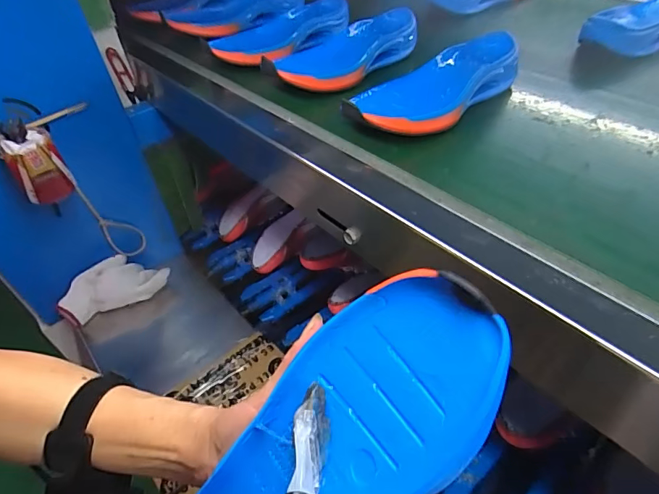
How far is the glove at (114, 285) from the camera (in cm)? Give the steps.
Opposite edges: (59, 312), (170, 268)
Real size ≈ 21.6 cm
Apparent size = √((170 − 59)² + (312 − 268)²) = 119 px
Focal length ≈ 430 px
Distance from the camera = focal length × real size / apparent size = 430 × 21.6 / 119 = 78.1 cm
